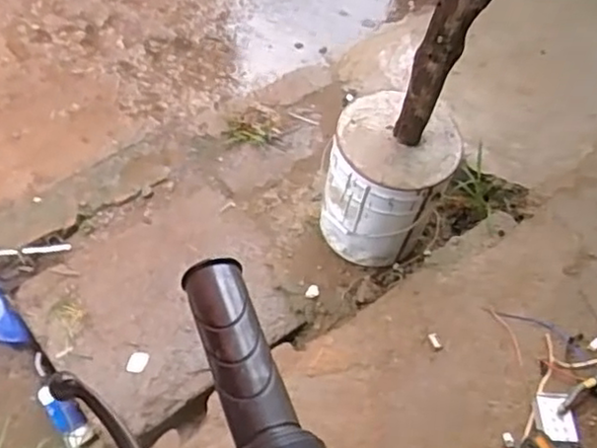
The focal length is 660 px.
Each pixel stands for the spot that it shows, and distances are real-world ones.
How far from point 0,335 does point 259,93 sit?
1.03 meters

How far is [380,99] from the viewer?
1564 millimetres

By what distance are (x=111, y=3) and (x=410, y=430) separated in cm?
181.2

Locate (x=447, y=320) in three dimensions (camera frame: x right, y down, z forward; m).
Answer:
(0.338, 0.219, 1.474)

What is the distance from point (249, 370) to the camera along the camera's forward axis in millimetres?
337

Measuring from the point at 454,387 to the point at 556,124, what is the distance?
91.5cm

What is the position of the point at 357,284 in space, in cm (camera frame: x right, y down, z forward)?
(15.6, 15.9, 171.4)

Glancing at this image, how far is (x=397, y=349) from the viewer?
56.22 inches

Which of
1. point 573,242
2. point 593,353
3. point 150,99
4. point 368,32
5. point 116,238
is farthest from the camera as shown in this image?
point 368,32

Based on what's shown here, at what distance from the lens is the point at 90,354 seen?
161.2 cm

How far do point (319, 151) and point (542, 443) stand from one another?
3.949 feet

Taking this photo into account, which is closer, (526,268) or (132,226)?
(526,268)

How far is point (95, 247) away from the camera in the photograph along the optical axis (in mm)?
1793

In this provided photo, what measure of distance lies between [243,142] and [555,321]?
1.03m

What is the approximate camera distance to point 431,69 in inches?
50.64

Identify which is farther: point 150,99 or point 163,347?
point 150,99

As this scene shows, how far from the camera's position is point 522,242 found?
161.2cm

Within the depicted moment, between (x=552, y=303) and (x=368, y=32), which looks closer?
(x=552, y=303)

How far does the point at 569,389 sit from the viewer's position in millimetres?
1363

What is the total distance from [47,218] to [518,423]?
1.31m

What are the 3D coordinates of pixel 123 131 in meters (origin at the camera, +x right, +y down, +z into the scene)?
(-0.525, -0.278, 2.008)

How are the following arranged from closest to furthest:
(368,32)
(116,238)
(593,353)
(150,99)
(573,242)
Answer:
(593,353) < (573,242) < (116,238) < (150,99) < (368,32)

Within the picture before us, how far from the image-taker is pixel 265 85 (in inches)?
83.76
